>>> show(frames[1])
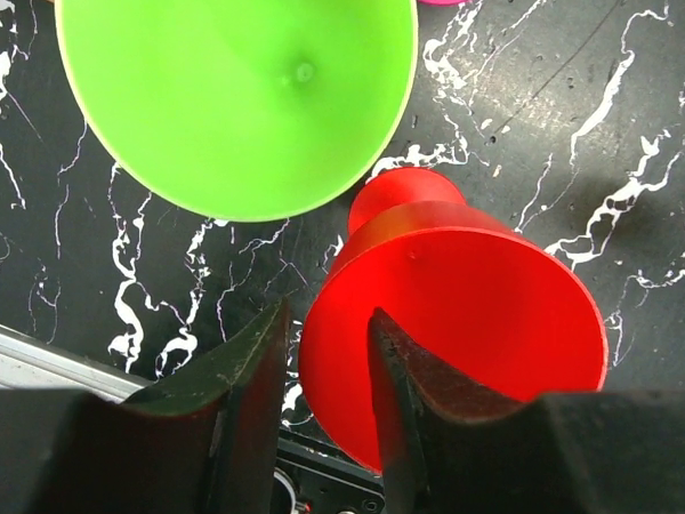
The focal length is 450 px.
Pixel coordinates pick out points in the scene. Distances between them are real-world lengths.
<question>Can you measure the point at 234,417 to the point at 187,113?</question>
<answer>107 mm</answer>
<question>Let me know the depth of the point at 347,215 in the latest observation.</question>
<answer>280 mm</answer>
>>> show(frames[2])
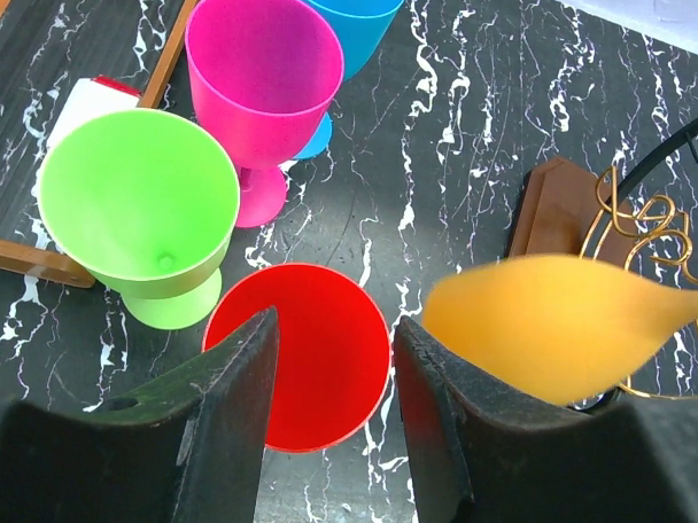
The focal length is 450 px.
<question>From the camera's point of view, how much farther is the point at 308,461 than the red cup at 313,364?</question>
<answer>101 mm</answer>
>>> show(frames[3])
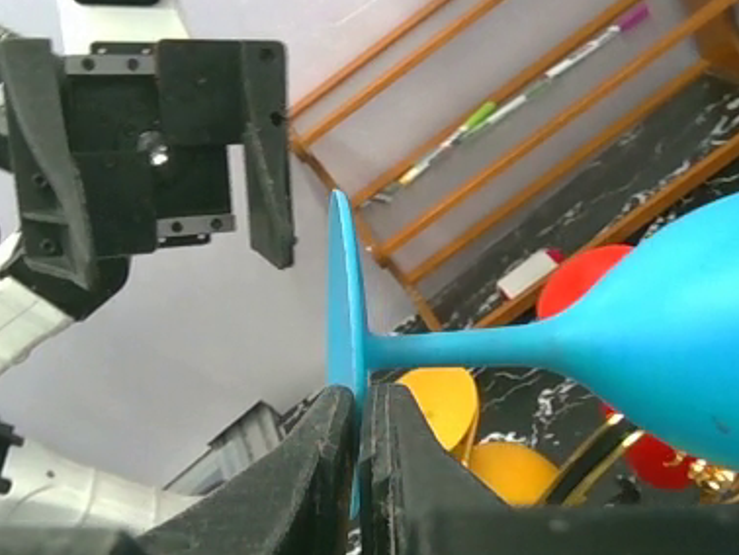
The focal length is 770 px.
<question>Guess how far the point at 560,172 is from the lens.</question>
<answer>971 mm</answer>
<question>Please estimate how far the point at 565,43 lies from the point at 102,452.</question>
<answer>767 mm</answer>
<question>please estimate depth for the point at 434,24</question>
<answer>861 mm</answer>
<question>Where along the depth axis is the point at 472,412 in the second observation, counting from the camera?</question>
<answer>69 mm</answer>
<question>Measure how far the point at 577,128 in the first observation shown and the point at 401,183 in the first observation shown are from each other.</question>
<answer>103 mm</answer>
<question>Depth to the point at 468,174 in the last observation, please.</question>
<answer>898 mm</answer>
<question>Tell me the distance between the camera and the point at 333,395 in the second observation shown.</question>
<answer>218 mm</answer>
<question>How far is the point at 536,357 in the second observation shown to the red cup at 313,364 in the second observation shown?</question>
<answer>117 mm</answer>
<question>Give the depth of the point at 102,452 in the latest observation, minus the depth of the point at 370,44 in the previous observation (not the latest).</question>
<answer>705 mm</answer>
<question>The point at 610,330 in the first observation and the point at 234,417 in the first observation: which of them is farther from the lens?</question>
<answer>the point at 610,330 in the first observation</answer>
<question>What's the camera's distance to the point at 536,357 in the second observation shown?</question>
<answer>236 mm</answer>
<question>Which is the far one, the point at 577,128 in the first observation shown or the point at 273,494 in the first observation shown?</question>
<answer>the point at 273,494 in the first observation shown</answer>
